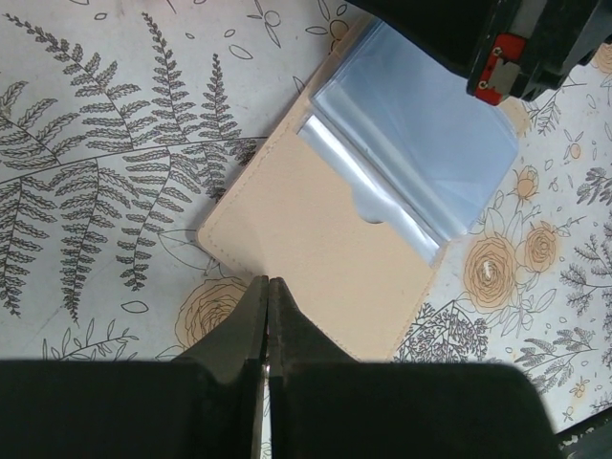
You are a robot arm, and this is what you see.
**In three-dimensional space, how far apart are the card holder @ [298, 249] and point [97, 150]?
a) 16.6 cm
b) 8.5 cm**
b

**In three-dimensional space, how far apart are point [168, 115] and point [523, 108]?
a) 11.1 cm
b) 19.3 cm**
b

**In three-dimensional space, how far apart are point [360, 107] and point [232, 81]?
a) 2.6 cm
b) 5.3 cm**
b

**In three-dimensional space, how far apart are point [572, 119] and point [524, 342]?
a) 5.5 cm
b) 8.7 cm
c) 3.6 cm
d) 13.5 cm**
d

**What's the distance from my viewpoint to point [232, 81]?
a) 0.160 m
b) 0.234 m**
a

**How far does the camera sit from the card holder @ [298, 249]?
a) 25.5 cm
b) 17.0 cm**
b

